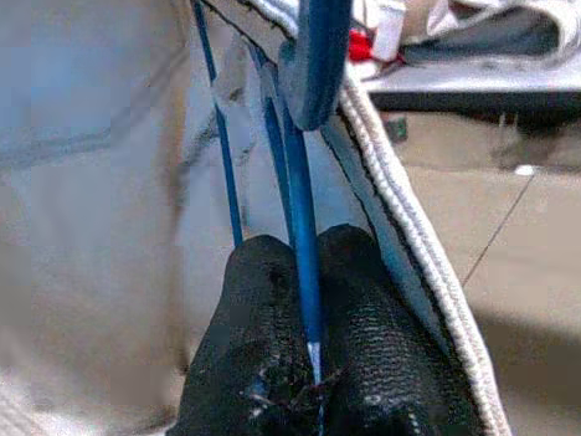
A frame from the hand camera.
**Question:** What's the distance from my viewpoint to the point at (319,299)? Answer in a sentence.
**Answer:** The depth is 7.3 centimetres.

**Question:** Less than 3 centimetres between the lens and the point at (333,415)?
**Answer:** no

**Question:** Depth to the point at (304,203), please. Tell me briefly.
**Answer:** Roughly 8.2 centimetres.

